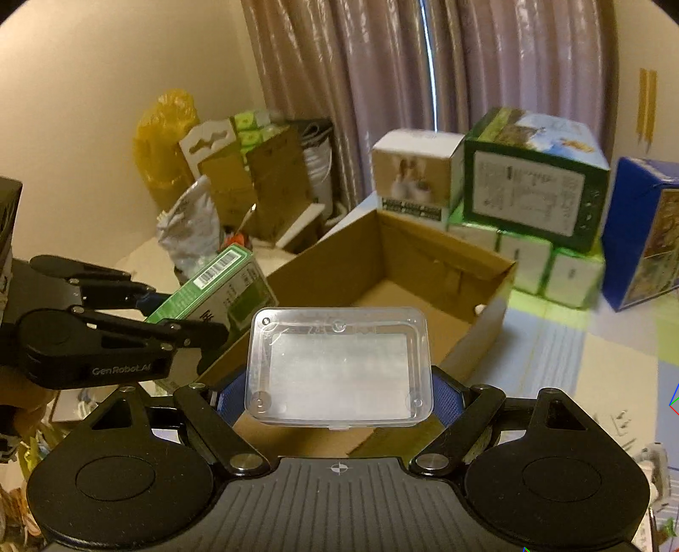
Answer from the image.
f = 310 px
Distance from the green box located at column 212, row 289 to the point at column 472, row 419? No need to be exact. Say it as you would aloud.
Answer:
one hundred seventy-four millimetres
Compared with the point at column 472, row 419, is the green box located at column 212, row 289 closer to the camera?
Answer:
nope
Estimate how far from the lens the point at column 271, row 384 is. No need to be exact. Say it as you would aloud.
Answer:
one hundred twenty-two millimetres
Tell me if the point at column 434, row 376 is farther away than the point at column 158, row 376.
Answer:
nope
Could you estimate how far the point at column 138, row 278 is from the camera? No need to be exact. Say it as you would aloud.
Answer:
one thousand two hundred three millimetres
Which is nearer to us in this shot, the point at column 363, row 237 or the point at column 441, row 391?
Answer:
the point at column 441, row 391
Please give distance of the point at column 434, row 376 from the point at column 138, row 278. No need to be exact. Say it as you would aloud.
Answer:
one thousand four hundred thirty-one millimetres
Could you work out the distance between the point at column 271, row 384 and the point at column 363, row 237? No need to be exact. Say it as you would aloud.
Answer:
three hundred forty millimetres
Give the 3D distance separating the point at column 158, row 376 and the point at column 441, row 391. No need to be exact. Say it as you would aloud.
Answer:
one hundred thirty-six millimetres
